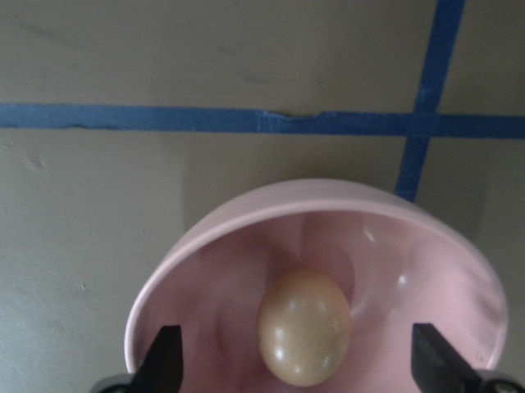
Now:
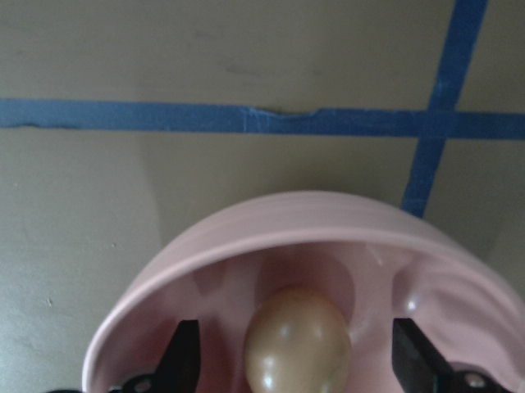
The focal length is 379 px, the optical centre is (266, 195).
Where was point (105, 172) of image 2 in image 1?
[139, 167]
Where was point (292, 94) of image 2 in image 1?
[299, 100]
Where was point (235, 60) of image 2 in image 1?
[252, 72]
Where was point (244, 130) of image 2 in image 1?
[258, 130]
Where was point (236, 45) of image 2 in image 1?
[253, 59]
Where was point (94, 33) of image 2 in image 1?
[136, 49]
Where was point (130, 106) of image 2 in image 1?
[163, 110]
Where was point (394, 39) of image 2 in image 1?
[383, 54]
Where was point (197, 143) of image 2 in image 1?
[218, 142]
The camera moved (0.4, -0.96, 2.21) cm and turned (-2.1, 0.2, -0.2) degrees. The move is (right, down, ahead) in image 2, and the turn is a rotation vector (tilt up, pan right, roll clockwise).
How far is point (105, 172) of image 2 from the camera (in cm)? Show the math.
Match in image 1: (139, 167)
Lens distortion: small
Corrected for the turn = (139, 167) rotated by (2.1, -0.2, 0.2) degrees = (137, 152)
Disparity in x = 137 - 105 = 32 px
Pixels from centre = 137 - 266 = -129 px
Depth = (focal length * move right - pixels from centre * move ahead) / disparity = (379 * 0.4 - (-129) * 2.21) / 32 = (151.6 - (-285.09)) / 32 = 436.69 / 32 = 13.6 cm
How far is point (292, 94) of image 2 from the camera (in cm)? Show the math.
Match in image 1: (299, 100)
Lens distortion: small
Corrected for the turn = (299, 100) rotated by (2.1, -0.2, 0.2) degrees = (298, 85)
Disparity in y = 85 - 94 = -9 px, too small to triangulate
Depth by eye ~ 12.2 cm
